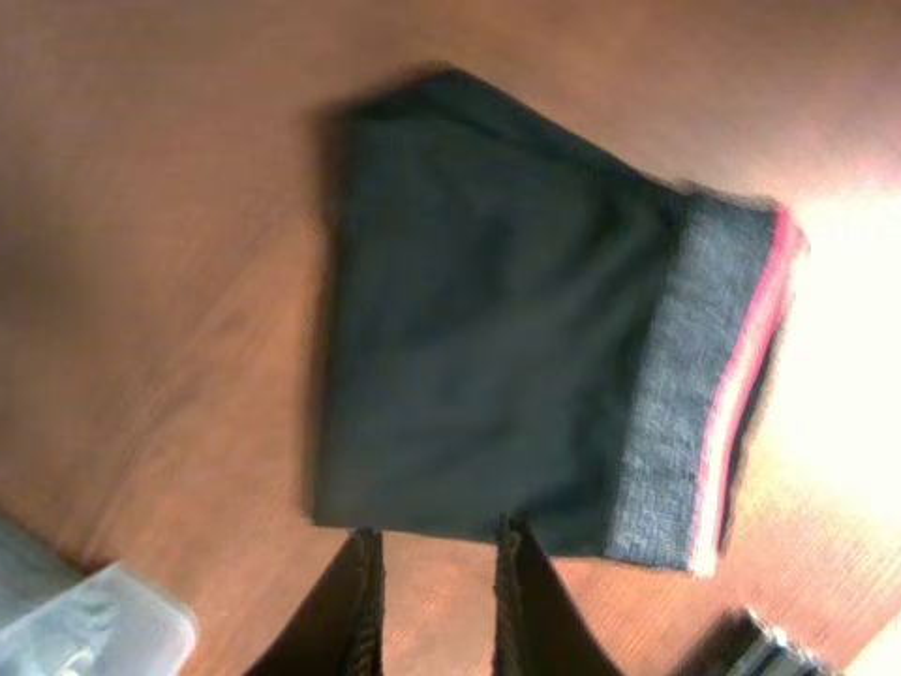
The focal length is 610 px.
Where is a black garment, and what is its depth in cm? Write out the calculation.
Pixel: (547, 282)
Edge pixels: (334, 291), (741, 341)
Apparent size = √((741 - 334)² + (341 - 291)²) = 410 px
Actual size ≈ 20.4 cm
Distance = focal length · actual size / apparent size = 610 · 20.4 / 410 = 30.4 cm
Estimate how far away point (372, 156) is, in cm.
31.7
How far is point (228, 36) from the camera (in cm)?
32.1
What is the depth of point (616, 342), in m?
0.304
